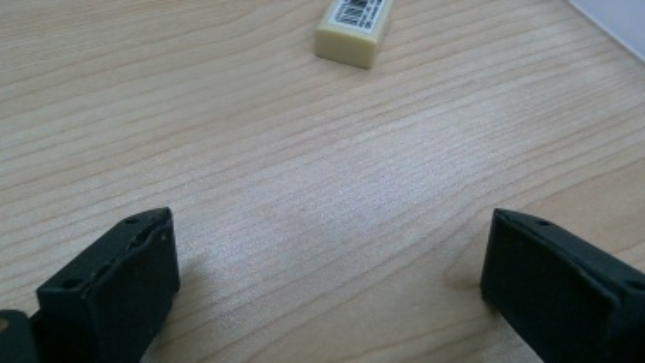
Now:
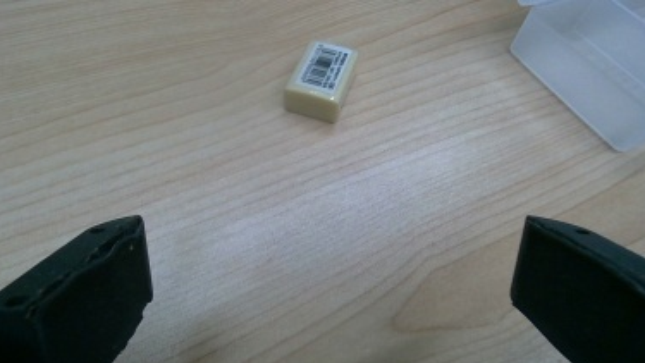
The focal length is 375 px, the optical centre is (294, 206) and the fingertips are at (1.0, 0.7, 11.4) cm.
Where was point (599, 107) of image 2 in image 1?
out of view
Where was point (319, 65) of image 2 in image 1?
[353, 4]
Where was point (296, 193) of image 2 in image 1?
[331, 140]
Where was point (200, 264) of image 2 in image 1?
[227, 212]
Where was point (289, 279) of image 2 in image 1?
[325, 230]
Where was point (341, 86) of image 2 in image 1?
[378, 28]
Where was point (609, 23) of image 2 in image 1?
out of view
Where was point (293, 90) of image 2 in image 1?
[326, 29]
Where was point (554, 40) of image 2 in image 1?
out of view
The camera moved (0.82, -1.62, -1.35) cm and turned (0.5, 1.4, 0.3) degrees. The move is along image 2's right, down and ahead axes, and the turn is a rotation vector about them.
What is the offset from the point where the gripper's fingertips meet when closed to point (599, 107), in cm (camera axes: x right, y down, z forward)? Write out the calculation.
In image 1: out of view, so can't triangulate
Estimated depth: about 15.2 cm
Right of the camera: about 12.5 cm
Down from the camera: about -4.1 cm
Offset = (right, down, depth) - fingertips = (12.5, -4.1, 15.2) - (1.0, 0.7, 11.4) = (11.5, -4.8, 3.8) cm
Between the fingers? no
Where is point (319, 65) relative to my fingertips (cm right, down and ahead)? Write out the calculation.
In image 1: (353, 4)
Lens distortion: small
With the camera's turn undone = (353, 4) rotated by (-0.5, -1.4, -0.3) degrees = (342, 9)
Parallax in y = 9 - 65 = -56 px
Pixels from centre = 9 - 206 = -197 px
Depth = (focal length * move down - pixels from centre * move ahead) / parallax = (375 * (-1.62) - (-197) * (-1.35)) / (-56) = (-607.5 - 265.95) / (-56) = -873.45 / (-56) = 15.6 cm
Right of the camera = (x - centre x) * depth / focal length = (319 - 294) * 15.6 / 375 = 1.0 cm
Down from the camera = (y - centre y) * depth / focal length = (65 - 206) * 15.6 / 375 = -5.9 cm
Offset = (right, down, depth) - fingertips = (1.0, -5.9, 15.6) - (1.0, 0.7, 11.4) = (0.0, -6.6, 4.2) cm
Between the fingers? no
